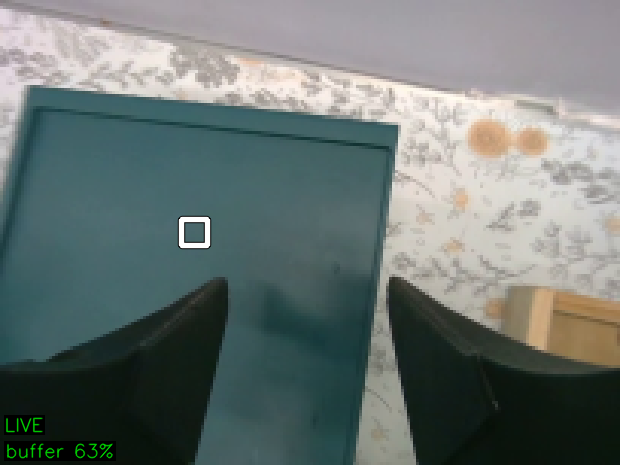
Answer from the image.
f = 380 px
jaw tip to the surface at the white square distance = 9.6 cm
